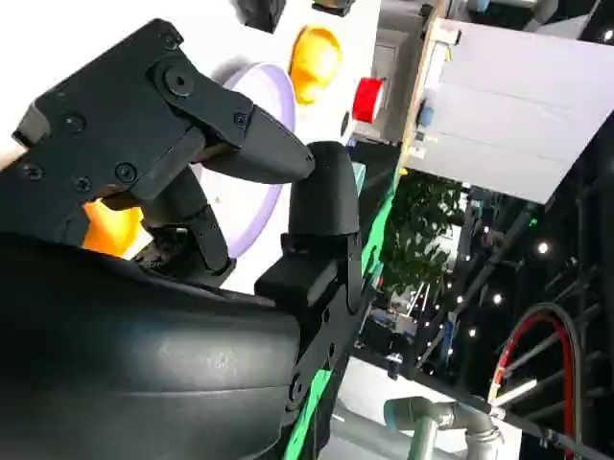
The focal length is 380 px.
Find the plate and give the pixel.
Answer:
(251, 205)

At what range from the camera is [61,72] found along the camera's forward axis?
0.589ft

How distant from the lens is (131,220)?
0.709 feet

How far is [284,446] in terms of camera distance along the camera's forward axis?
31.85 inches
